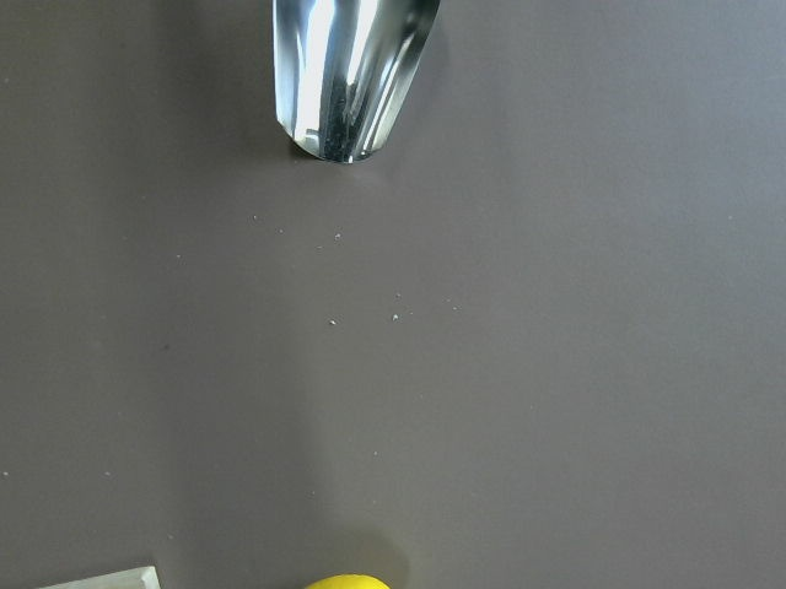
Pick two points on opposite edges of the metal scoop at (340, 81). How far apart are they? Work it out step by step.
Actual span ≈ 7.9 cm
Edge pixels: (275, 81), (410, 81)
Apparent span = 410 - 275 = 135 px
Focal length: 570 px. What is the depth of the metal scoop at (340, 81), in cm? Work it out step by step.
Distance from the camera = focal length * actual span / apparent span = 570 * 7.9 / 135 = 33.4 cm
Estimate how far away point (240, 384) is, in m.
0.359
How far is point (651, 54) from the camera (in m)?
0.356
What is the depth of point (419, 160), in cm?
35.7
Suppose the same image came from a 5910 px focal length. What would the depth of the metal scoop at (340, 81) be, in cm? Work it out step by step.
Distance from the camera = focal length * actual span / apparent span = 5910 * 7.9 / 135 = 345.8 cm
